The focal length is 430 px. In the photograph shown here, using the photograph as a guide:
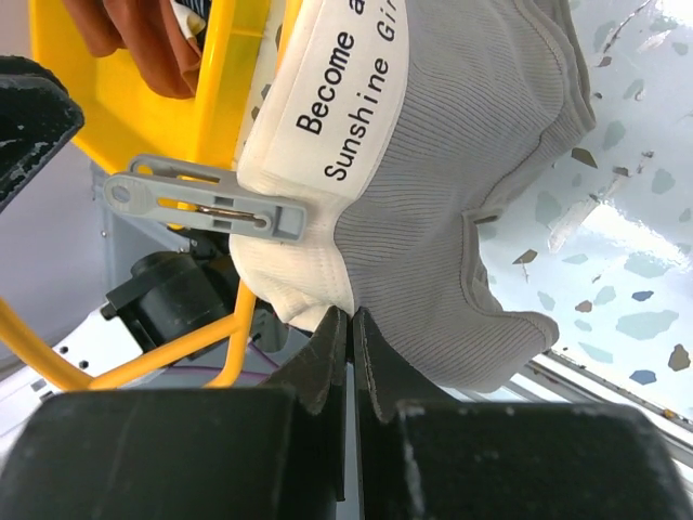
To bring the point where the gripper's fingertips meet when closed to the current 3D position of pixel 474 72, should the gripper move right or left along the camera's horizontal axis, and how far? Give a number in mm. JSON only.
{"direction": "right", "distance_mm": 44}

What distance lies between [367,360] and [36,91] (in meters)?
0.093

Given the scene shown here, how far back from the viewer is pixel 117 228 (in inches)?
22.19

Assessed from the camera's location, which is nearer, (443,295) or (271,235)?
(271,235)

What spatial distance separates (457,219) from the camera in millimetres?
184

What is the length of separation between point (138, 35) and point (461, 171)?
0.315 metres

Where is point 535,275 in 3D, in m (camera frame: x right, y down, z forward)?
(0.129, 0.007, 0.303)

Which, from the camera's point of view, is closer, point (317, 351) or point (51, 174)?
point (317, 351)

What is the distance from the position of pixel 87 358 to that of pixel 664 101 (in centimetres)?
40.4

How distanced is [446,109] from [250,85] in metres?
0.284

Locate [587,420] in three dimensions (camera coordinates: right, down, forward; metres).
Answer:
(0.018, 0.012, 0.032)

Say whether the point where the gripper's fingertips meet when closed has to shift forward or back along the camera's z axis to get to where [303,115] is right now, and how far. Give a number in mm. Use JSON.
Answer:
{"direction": "back", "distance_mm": 35}

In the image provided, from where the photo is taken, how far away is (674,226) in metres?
0.251

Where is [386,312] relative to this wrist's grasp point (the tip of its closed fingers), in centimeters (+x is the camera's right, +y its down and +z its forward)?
(1.2, -0.2, 0.2)

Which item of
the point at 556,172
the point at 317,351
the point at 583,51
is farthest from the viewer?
the point at 556,172

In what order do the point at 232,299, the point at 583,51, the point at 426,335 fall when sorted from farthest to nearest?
the point at 232,299 → the point at 583,51 → the point at 426,335

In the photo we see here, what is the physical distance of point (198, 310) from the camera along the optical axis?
0.326 metres

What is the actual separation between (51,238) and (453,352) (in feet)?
1.891

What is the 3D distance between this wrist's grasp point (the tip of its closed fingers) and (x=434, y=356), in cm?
3.6

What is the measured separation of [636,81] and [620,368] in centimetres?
18.7

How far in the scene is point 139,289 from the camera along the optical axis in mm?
318

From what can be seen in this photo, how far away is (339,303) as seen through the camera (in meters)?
0.136

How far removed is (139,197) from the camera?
0.371 ft

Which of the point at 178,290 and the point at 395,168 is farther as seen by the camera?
the point at 178,290

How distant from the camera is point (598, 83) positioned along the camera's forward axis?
0.808ft

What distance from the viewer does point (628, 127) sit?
0.806 feet

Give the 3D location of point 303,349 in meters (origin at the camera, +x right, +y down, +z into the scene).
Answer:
(-0.012, 0.020, 0.103)
